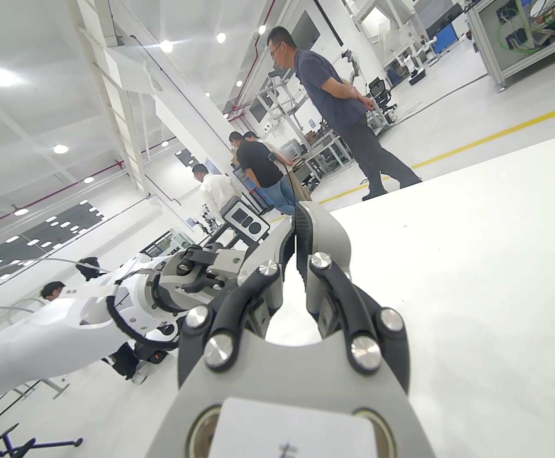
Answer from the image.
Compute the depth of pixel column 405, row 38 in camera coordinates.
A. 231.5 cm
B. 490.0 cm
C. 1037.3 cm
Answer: B
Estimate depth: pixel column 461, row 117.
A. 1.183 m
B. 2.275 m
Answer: B
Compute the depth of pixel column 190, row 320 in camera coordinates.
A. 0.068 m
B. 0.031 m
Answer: A
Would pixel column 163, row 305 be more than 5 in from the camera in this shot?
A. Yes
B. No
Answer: A
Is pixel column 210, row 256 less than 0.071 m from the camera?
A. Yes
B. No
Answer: B
